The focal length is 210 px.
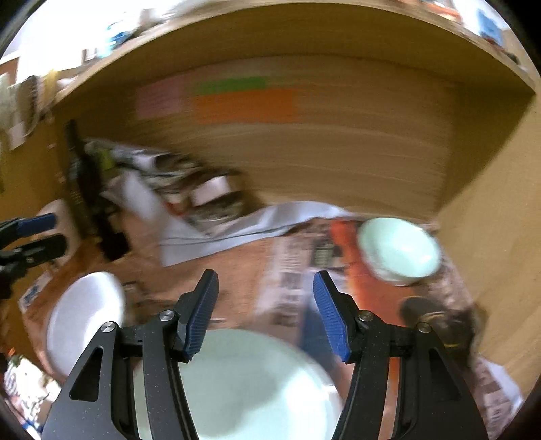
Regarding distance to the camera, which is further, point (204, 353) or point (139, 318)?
point (139, 318)

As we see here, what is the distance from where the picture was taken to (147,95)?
1.205 ft

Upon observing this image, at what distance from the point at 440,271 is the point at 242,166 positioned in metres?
0.444

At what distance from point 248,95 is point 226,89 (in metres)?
0.046

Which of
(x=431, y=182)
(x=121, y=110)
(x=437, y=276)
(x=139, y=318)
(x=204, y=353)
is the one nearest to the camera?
(x=204, y=353)

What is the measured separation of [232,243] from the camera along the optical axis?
36.8cm

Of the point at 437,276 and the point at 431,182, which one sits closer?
the point at 437,276

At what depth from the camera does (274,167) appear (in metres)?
0.400

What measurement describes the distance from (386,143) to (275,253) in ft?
0.929

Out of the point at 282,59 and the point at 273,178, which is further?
the point at 273,178

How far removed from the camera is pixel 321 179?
386 millimetres

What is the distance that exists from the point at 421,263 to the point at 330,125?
28.7cm

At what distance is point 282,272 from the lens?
1.031 ft

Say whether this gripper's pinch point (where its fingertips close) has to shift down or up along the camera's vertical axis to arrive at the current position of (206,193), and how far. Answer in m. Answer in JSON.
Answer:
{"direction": "up", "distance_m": 0.094}

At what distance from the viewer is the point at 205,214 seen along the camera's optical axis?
1.263 feet

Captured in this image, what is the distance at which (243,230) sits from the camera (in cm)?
38.4

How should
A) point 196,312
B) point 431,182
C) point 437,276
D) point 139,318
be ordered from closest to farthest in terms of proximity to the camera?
point 196,312 < point 139,318 < point 437,276 < point 431,182

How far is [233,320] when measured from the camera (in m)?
0.240

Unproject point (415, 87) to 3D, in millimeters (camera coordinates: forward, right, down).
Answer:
(231, 263, -239)

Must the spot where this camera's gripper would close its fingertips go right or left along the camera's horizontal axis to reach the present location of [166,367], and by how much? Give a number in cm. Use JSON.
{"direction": "left", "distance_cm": 3.1}

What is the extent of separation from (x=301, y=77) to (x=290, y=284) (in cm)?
34.1

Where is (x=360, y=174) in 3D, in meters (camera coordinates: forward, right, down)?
(0.357, 0.181, -0.094)

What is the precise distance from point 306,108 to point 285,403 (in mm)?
414

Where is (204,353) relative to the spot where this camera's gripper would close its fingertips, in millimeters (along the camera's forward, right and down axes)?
(47, -61, 94)

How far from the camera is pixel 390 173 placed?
1.101ft

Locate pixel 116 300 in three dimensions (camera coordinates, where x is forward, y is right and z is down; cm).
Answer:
(17.1, -15.8, 8.1)

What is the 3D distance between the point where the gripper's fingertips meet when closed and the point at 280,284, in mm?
173
